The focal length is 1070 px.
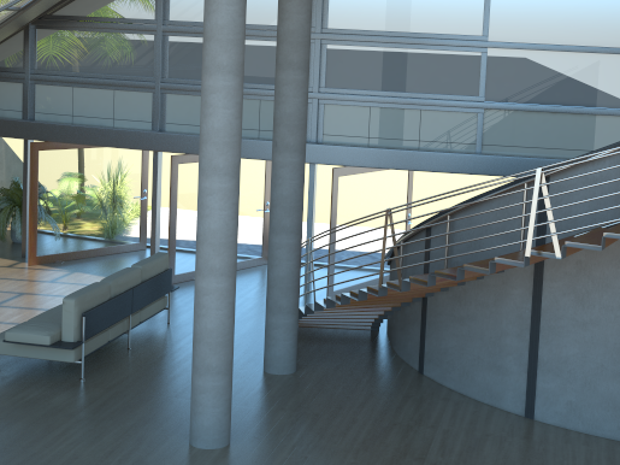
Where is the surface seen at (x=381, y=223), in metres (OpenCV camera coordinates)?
(1.11, -0.14, 16.65)

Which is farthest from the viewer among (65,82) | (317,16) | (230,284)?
(65,82)

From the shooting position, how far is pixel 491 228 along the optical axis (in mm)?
11296

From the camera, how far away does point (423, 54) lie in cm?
1536

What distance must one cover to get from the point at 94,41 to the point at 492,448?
9.75 m

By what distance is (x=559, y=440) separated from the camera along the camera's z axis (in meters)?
10.6

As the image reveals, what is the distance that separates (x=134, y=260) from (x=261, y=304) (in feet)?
11.2

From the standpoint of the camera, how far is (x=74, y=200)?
58.2ft

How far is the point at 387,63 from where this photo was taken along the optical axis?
50.8 ft

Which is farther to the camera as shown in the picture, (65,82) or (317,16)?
(65,82)

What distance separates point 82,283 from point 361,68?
5275mm

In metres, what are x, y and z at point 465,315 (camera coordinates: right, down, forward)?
(1.71, 0.90, 11.73)

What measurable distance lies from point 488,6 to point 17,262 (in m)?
8.54

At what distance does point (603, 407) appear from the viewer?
10656 mm

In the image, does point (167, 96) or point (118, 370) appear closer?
point (118, 370)

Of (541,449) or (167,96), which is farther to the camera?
(167,96)

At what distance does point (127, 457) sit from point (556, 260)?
179 inches

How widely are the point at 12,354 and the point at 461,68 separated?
7.33 meters

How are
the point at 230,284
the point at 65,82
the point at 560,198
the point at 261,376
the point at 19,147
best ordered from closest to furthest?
the point at 230,284 → the point at 560,198 → the point at 261,376 → the point at 65,82 → the point at 19,147

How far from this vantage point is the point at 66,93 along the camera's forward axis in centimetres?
1721

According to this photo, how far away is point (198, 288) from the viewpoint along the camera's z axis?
32.6 ft

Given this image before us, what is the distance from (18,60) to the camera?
17533 millimetres

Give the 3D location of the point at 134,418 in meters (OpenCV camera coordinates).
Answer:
(-1.73, 1.82, 10.87)
